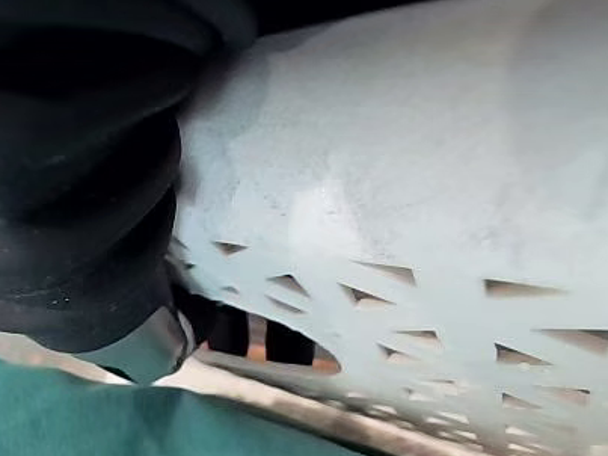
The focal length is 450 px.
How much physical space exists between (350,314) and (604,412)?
48 millimetres

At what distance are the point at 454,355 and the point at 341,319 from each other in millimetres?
21

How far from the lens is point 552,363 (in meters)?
0.072

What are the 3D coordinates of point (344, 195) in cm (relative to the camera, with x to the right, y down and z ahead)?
(0.5, -0.4, 6.1)

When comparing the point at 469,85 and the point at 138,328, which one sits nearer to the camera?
the point at 469,85

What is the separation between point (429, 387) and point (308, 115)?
0.067 m

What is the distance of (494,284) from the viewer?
0.067m

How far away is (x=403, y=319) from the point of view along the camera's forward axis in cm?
7.5

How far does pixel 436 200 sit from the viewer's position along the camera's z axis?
0.060 meters

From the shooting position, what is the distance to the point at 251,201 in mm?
66

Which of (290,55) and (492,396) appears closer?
(290,55)

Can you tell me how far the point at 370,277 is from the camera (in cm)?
6.8

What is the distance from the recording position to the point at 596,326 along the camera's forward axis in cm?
6.7

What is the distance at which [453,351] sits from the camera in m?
0.079

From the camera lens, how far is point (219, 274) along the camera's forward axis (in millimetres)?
86

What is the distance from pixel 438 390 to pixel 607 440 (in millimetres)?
36

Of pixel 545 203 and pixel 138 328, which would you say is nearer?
pixel 545 203

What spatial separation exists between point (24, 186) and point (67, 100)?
11mm

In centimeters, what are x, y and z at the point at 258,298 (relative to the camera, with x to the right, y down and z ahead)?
(-0.9, 1.4, 8.9)

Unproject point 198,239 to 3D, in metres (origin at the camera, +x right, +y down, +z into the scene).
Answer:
(-0.018, 0.002, 0.077)
